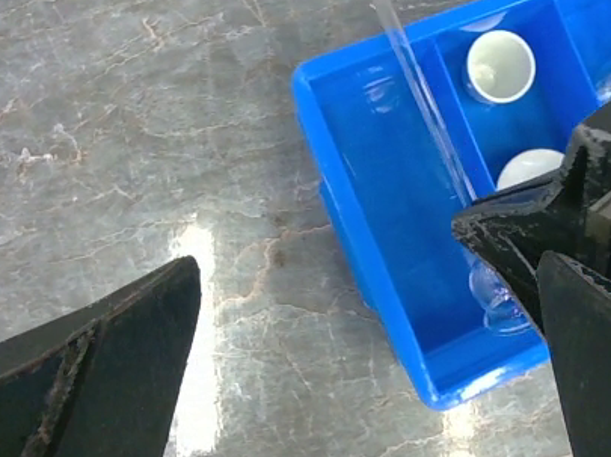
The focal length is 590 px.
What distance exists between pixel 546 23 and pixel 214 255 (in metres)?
0.258

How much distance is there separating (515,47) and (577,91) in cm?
4.8

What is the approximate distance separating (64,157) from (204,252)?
0.106m

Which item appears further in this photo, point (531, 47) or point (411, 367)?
point (531, 47)

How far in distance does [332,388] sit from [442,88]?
0.672ft

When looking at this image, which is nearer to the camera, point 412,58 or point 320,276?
point 412,58

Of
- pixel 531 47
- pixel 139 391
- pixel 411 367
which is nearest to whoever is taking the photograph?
pixel 139 391

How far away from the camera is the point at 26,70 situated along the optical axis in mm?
389

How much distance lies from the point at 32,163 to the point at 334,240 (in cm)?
19.5

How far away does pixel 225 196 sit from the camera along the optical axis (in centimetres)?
39.2

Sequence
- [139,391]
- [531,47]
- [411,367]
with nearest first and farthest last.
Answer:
[139,391] < [411,367] < [531,47]

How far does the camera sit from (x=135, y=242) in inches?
15.35

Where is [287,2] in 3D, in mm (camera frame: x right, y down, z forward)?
(-12, -153, 396)

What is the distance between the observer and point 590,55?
397 millimetres

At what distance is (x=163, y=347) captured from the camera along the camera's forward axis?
0.425 feet

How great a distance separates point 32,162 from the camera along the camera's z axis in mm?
388

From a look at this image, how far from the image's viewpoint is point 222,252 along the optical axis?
0.392 meters

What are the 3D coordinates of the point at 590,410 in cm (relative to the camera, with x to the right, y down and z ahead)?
(5.5, 3.5, 11.0)

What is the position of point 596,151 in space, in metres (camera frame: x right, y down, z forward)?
(0.073, -0.019, 0.140)

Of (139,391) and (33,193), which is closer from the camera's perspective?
(139,391)

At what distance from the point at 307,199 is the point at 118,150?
4.88 inches

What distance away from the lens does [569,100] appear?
0.367 meters

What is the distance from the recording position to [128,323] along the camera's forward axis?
0.112m
